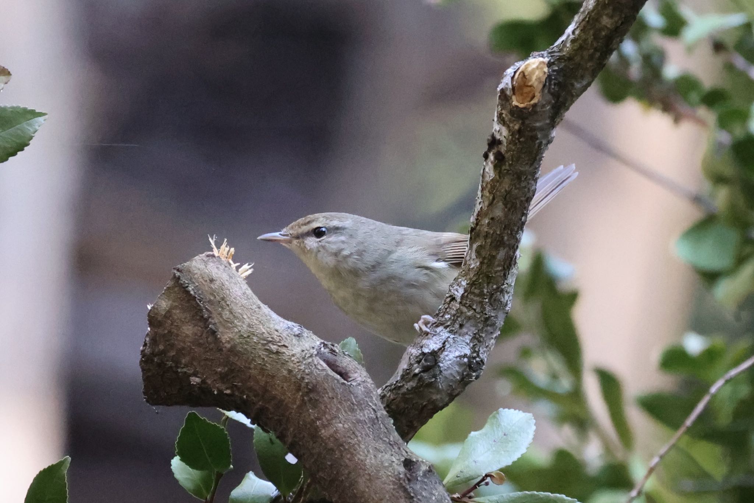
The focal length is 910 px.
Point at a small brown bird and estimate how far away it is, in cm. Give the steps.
Position in the image: (388, 264)
Endpoints: (318, 278), (574, 178)
Apparent span = sqrt((574 - 318)^2 + (278 - 178)^2) = 275 px
Actual span: about 12.6 cm
Depth = focal length * actual span / apparent span = 910 * 12.6 / 275 = 41.7 cm
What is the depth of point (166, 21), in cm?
44.6
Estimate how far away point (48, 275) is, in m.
0.41
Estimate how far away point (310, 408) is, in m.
0.27
